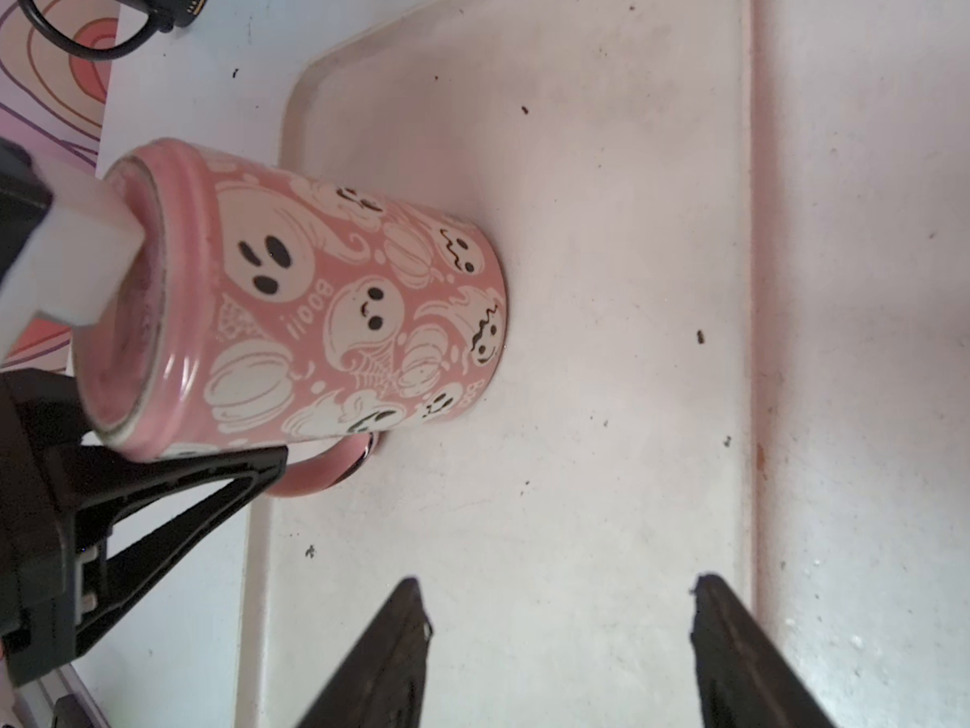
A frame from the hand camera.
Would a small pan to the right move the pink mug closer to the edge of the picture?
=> Yes
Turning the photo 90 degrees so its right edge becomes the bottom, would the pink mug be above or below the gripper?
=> Above
